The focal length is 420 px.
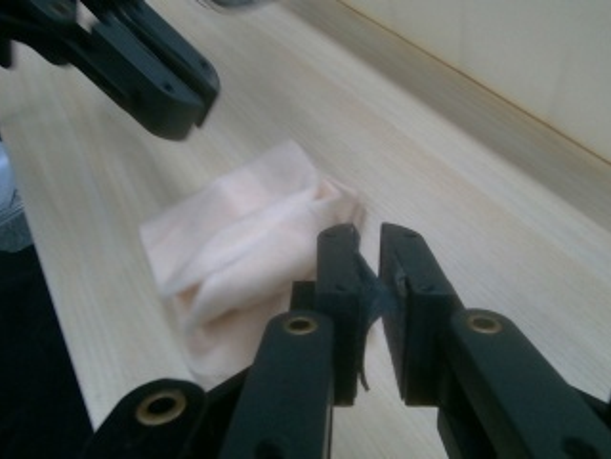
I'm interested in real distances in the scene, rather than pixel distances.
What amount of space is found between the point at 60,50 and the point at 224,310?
0.337 ft

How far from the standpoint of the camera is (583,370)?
0.139 meters

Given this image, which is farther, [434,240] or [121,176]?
[121,176]

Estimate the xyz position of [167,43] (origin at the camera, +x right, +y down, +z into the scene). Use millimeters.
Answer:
(-44, -60, 135)

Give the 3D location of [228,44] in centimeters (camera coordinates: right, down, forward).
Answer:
(-5.4, -13.0, 29.5)

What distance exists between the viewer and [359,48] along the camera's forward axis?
259 millimetres

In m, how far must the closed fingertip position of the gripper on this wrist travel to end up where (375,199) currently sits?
0.090

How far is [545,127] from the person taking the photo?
19.5cm

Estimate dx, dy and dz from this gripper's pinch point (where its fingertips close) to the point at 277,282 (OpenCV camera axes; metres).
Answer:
(-0.025, 0.012, 0.052)

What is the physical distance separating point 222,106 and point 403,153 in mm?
121

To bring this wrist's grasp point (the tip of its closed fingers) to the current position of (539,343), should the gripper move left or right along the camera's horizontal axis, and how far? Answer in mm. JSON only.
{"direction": "right", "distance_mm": 71}

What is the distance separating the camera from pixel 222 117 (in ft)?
0.838

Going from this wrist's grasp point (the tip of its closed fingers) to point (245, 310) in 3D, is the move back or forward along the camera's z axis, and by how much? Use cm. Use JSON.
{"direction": "forward", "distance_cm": 5.6}

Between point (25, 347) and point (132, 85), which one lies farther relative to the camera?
point (25, 347)

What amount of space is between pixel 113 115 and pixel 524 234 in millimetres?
259

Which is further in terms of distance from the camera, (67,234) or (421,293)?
(67,234)

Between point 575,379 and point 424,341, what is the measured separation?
0.103 m

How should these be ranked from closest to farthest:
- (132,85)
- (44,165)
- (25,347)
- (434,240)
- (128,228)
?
(132,85), (434,240), (128,228), (44,165), (25,347)

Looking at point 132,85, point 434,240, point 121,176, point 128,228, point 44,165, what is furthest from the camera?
point 44,165

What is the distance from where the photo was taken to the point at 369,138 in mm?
218

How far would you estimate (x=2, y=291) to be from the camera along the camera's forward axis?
33.0 cm

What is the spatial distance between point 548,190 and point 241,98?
0.181 metres

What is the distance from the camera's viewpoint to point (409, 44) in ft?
0.818

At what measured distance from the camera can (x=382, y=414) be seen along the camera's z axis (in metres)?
0.146

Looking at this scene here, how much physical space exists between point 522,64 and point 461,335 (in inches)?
6.44

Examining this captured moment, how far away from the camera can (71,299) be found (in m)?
0.209

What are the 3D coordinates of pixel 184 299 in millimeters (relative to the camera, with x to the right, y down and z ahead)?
(-51, 29, 177)
